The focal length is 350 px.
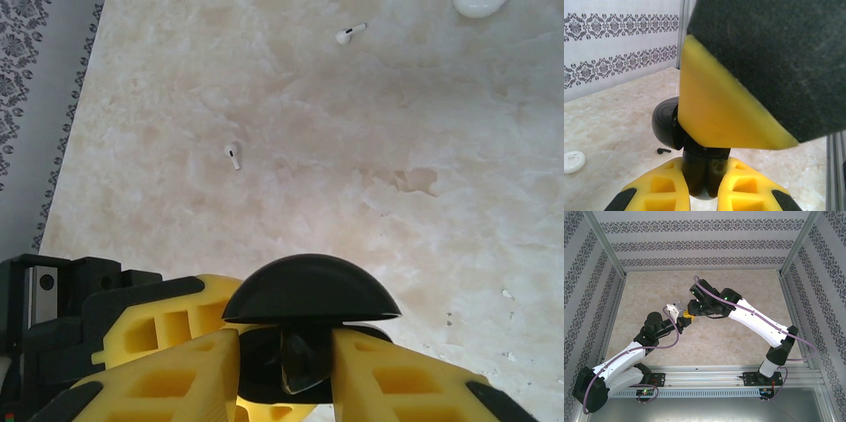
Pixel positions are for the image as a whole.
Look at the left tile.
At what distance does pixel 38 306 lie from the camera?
124mm

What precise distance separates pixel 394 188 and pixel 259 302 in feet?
0.95

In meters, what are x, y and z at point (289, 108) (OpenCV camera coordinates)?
(0.008, -0.122, 0.399)

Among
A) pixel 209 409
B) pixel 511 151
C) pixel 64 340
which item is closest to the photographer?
pixel 209 409

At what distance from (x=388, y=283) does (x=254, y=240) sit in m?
0.15

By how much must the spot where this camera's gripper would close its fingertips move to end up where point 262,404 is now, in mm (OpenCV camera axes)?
(-6, 22, 10)

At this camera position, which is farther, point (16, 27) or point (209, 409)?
point (16, 27)

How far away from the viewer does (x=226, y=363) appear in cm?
7.5

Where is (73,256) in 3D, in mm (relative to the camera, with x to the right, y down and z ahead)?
(-313, 62, 515)

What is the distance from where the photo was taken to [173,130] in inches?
18.18

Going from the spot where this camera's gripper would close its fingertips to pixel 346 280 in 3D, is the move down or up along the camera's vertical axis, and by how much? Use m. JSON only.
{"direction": "up", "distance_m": 0.019}

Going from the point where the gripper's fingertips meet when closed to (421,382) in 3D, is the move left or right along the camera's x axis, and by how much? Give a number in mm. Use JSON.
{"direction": "right", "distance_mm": 27}

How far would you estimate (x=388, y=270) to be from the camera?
0.34 m

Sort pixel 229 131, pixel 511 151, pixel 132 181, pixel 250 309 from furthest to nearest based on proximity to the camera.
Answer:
pixel 132 181, pixel 229 131, pixel 511 151, pixel 250 309

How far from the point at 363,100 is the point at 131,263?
0.36 meters

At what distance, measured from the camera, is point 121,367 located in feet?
0.23

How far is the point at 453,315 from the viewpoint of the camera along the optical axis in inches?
12.55

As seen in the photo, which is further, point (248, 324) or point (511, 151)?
point (511, 151)

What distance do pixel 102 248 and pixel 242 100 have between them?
29.0 centimetres

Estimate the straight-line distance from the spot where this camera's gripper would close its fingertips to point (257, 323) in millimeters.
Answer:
9

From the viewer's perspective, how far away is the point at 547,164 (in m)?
0.30

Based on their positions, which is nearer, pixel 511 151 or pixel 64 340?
pixel 64 340

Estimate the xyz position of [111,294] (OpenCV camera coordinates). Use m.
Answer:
(-0.056, 0.026, 0.112)

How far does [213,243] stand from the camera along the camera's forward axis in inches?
16.67

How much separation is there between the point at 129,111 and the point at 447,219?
44.0 centimetres

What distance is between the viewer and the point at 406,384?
72 mm

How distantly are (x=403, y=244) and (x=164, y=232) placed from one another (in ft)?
0.97
